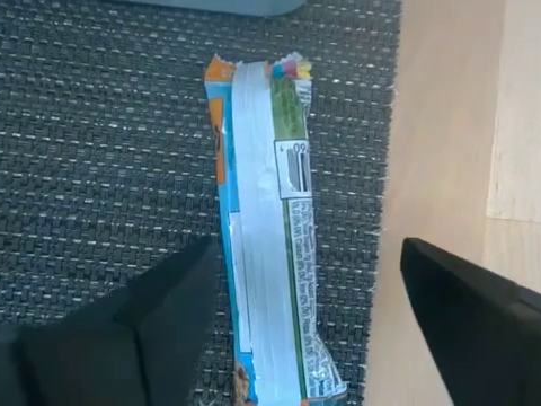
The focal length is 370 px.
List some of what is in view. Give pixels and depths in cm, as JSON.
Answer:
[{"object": "silver bar", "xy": [266, 227], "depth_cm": 11.7}]

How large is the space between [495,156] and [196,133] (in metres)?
0.12

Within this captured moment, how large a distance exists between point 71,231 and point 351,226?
0.334 ft

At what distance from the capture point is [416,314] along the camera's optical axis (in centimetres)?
9.8

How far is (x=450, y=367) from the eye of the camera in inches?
3.26

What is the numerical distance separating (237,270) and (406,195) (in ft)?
0.23

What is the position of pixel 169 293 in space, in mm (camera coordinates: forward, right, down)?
(77, -21, 19)

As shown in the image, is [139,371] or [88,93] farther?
[88,93]

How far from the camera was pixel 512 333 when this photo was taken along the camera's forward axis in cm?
6.4

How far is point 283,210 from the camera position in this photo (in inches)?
4.63

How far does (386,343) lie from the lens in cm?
13.7

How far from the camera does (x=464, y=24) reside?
14.3 cm

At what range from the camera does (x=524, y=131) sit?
0.470 feet

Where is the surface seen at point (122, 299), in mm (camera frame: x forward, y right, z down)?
(71, -29, 19)

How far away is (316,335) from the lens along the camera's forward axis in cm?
11.5

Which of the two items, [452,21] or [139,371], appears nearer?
[139,371]

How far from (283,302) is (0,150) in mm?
114

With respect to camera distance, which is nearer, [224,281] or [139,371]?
[139,371]
